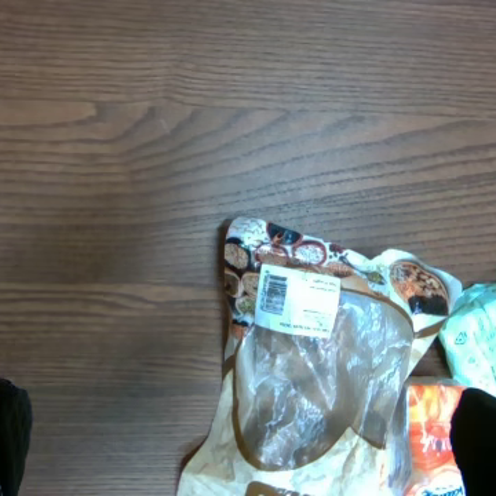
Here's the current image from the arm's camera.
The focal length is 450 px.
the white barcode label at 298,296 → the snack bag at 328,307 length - 0.8 inches.
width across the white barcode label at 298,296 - 1.9 inches.
